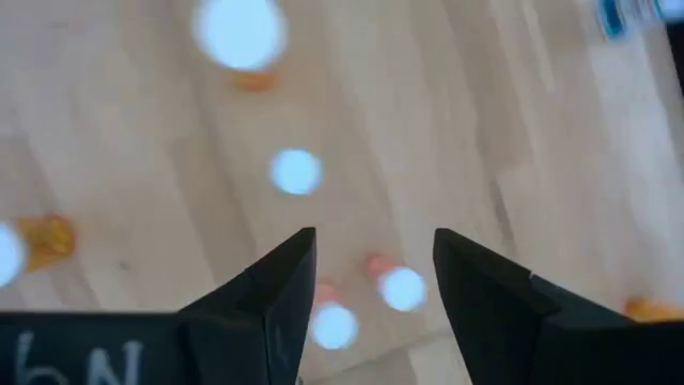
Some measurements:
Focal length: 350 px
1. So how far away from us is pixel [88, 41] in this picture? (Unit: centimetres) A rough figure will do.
Pixel [88, 41] sits about 28 cm away.
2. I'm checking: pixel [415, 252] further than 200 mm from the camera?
Yes.
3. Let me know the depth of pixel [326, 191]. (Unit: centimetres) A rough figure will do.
Close to 27 cm.
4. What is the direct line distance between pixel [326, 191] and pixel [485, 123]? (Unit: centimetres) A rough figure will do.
It comes to 18 cm.
